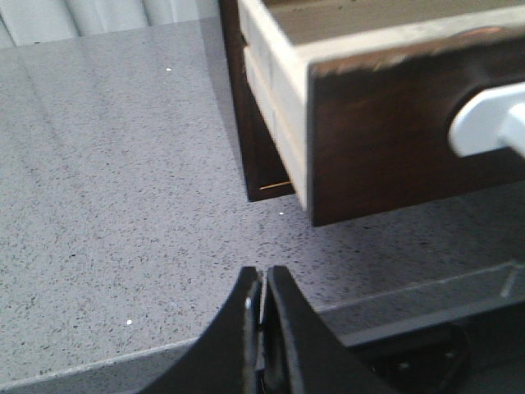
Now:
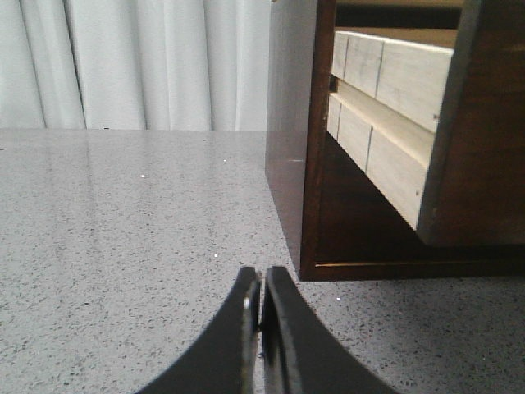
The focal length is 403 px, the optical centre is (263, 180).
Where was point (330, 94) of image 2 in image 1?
[244, 49]
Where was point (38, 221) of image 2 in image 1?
[5, 177]
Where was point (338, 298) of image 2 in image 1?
[281, 213]
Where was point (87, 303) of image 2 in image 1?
[73, 254]
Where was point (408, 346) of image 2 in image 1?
[334, 247]
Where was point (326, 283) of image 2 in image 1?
[271, 200]
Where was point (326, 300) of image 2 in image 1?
[271, 217]
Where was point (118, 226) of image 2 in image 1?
[81, 171]
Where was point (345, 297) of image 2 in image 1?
[287, 211]
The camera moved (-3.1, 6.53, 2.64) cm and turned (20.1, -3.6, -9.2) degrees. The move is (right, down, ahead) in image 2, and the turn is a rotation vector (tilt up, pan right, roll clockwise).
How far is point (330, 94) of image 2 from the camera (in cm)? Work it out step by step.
Same point in image 1: (244, 49)
Lens distortion: small
Without the rotation = (244, 49) rotated by (-20.1, 3.6, 9.2) degrees = (279, 195)
Disparity in y = 195 - 94 = 101 px
Pixels from centre = 195 - 180 = 15 px
Depth = (focal length * move down - pixels from centre * move ahead) / disparity = (403 * 6.53 - 15 * 2.64) / 101 = (2631.59 - 39.6) / 101 = 2591.99 / 101 = 25.7 cm
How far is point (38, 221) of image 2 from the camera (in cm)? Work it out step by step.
Same point in image 1: (5, 177)
Lens distortion: small
Without the rotation = (5, 177) rotated by (-20.1, 3.6, 9.2) degrees = (22, 280)
Disparity in y = 280 - 221 = 59 px
Pixels from centre = 280 - 180 = 100 px
Depth = (focal length * move down - pixels from centre * move ahead) / disparity = (403 * 6.53 - 100 * 2.64) / 59 = (2631.59 - 264) / 59 = 2367.59 / 59 = 40.1 cm
